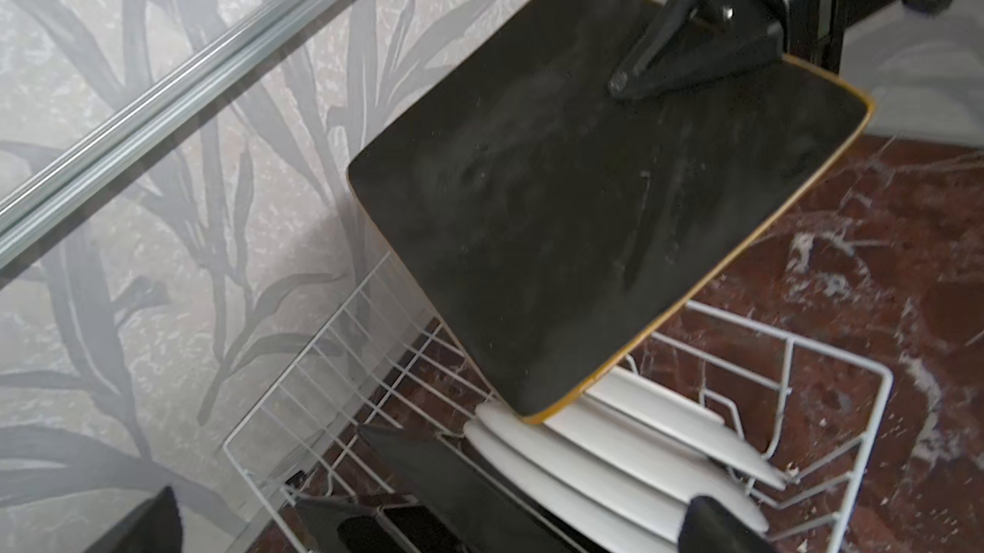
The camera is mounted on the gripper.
Operator: Give me the side offset to the round plates at column 611, row 466, measured from the fingertips.
a: right: 109 mm
b: left: 109 mm
Robot: a
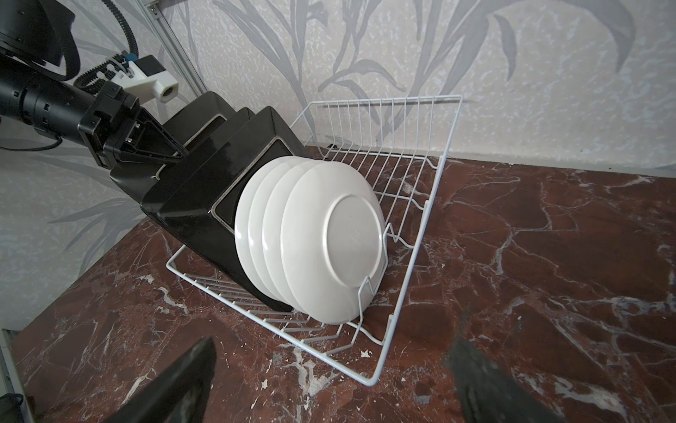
Operator: Give me the side offset to the outermost square plate at column 190, row 114, measured from the fingertips.
a: right: 206 mm
b: left: 206 mm
Robot: b
